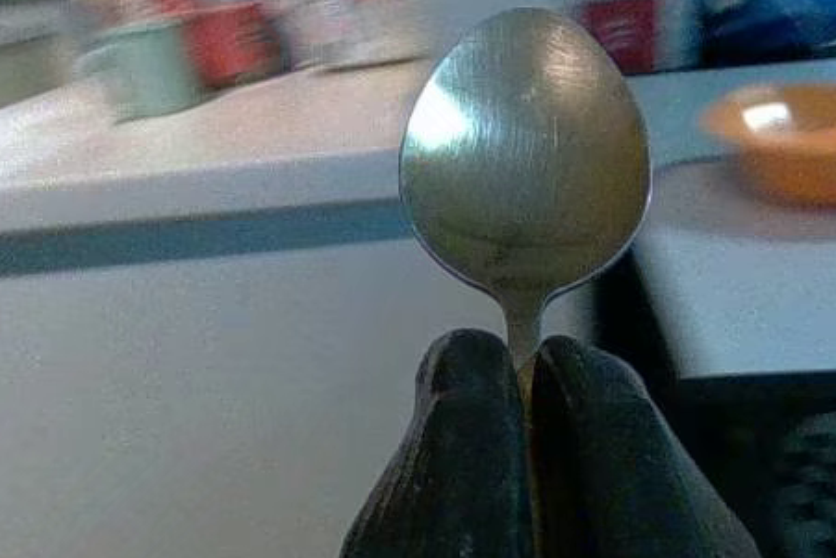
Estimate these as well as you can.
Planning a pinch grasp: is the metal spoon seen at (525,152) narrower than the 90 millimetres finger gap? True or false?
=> true
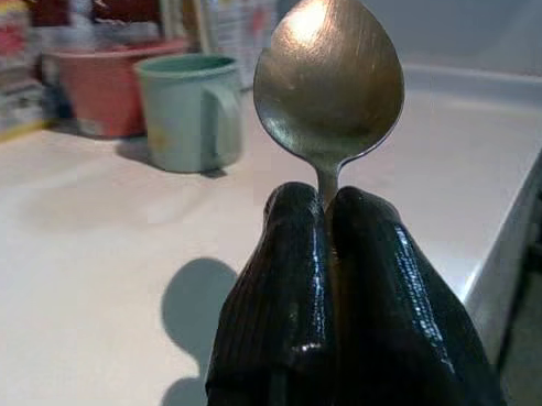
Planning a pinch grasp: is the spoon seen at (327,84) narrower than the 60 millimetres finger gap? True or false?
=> true
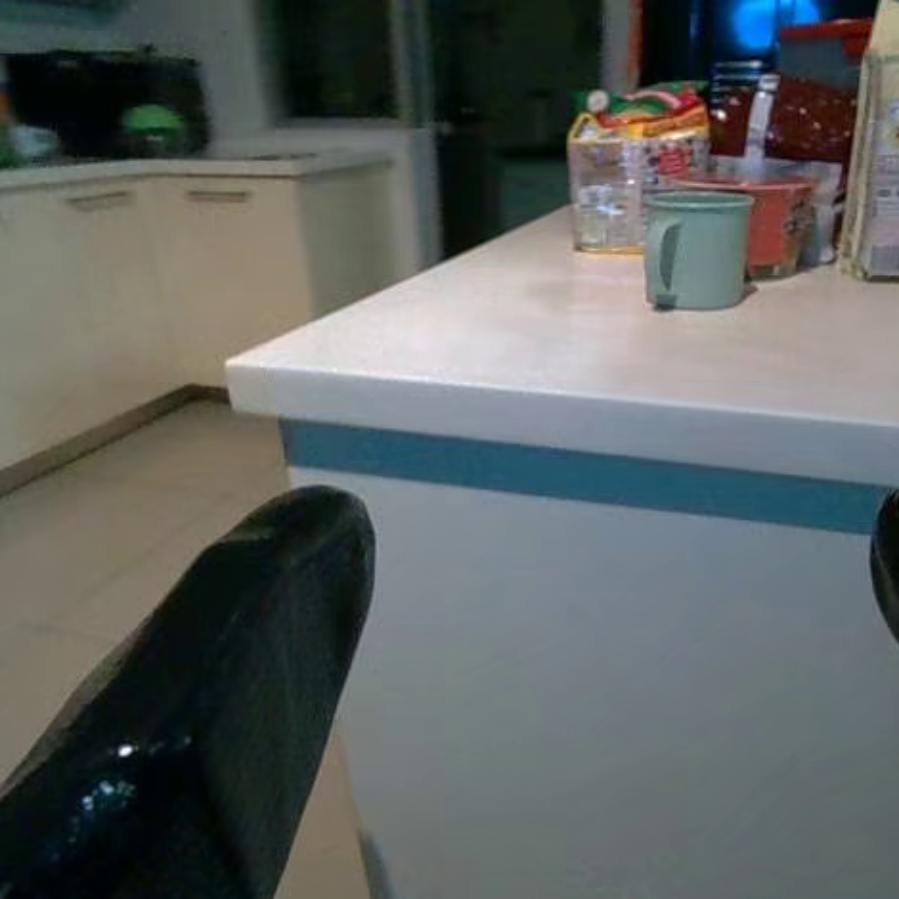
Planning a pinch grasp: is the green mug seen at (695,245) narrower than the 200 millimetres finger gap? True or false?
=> true
